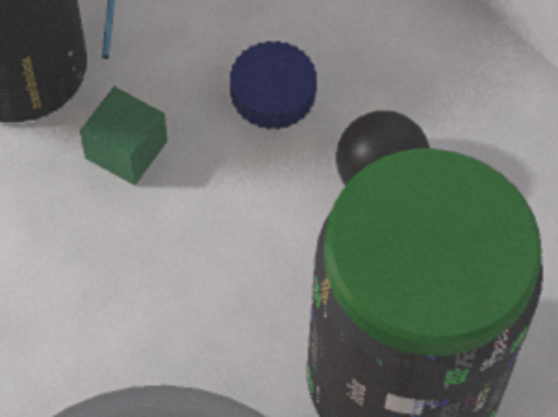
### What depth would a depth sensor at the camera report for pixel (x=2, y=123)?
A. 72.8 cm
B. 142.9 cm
A

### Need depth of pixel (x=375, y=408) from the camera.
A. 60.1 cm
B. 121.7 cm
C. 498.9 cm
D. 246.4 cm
A

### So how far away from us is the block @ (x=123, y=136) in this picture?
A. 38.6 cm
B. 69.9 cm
B

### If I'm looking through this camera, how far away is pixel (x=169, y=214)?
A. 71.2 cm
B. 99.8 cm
A

